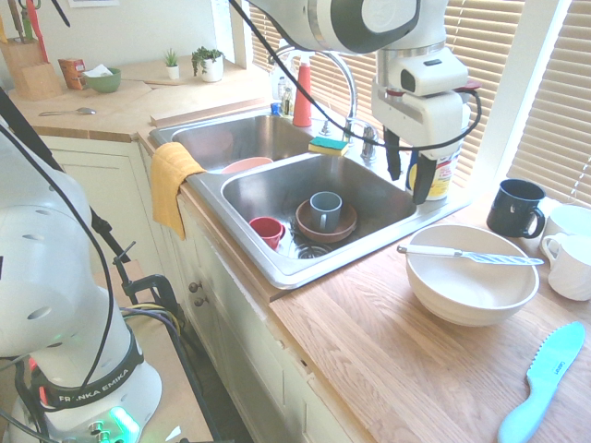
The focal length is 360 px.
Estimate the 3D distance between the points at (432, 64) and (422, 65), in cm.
1.1
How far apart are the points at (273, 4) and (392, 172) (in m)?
0.314
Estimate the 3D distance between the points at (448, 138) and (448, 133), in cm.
0.7
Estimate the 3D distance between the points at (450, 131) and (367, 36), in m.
0.151
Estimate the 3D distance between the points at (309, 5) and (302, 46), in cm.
7.5
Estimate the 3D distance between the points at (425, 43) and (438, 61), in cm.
2.6
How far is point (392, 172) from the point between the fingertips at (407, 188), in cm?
4.3
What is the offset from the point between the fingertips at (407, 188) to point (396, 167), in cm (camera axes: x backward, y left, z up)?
-2.1, 1.2, 3.8
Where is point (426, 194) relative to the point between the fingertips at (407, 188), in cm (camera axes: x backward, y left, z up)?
4.9, -1.2, -1.3
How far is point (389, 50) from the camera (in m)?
0.447
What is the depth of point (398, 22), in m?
0.382
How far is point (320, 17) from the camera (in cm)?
39.0
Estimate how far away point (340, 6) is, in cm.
36.3
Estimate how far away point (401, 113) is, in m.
0.505
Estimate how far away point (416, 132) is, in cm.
47.5
